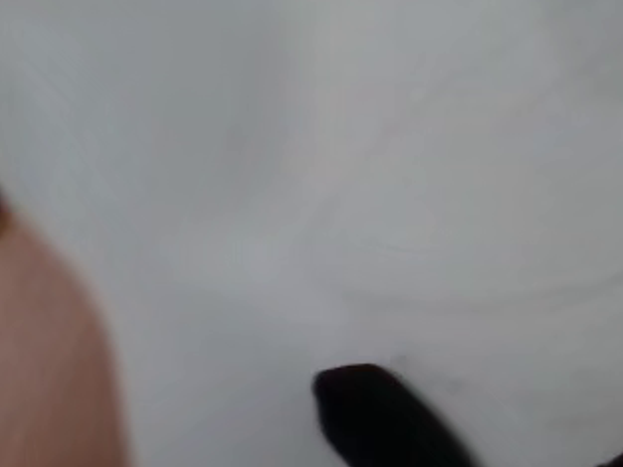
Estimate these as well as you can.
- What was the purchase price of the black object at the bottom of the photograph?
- The photograph cannot show that.
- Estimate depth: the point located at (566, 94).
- 21.3 centimeters
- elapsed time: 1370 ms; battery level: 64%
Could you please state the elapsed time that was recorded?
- The recorded elapsed time is 1370 ms.
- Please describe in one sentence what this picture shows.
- The picture shows a blurry, pale grey-white surface with faint curved lines, a pinkish-brown rounded shape at the left edge, and a black, blunt-tipped object protruding from the bottom edge.
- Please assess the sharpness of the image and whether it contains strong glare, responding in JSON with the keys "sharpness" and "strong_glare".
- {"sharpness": "blurry", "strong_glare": false}
